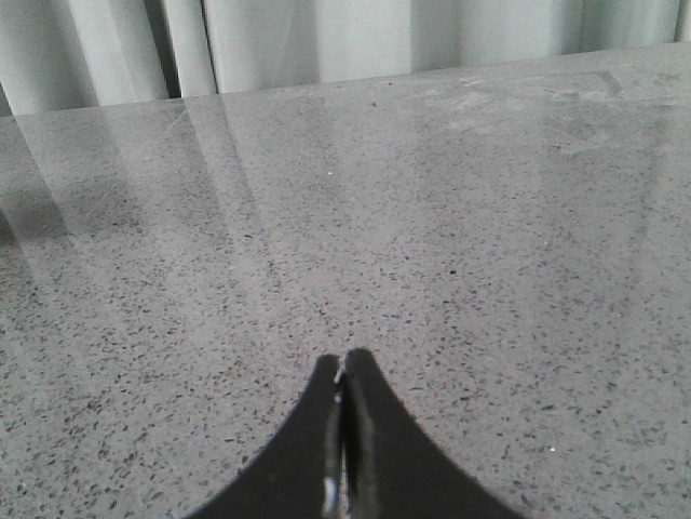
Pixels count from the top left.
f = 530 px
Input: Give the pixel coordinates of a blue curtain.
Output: I'd need a view that shows the blue curtain, and this one doesn't.
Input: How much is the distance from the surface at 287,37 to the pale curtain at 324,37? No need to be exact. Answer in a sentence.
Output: The segment joining the surface at 287,37 and the pale curtain at 324,37 has a length of 4 centimetres.
